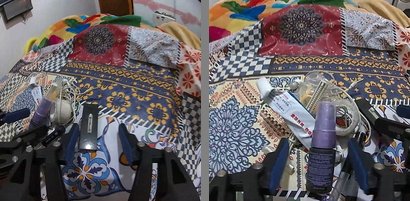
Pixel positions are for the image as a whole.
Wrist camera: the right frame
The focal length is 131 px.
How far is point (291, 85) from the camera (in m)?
0.186
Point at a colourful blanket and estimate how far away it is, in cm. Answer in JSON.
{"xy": [237, 14], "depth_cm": 35.7}
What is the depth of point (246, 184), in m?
0.055
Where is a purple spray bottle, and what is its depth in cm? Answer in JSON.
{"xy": [321, 147], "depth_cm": 11.2}
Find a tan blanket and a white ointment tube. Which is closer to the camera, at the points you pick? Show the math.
Tan blanket: at (388, 12), depth ≈ 35.0 cm
White ointment tube: at (288, 112), depth ≈ 12.9 cm
Comparison: 12.9 < 35.0
Answer: white ointment tube
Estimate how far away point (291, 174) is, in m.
0.127
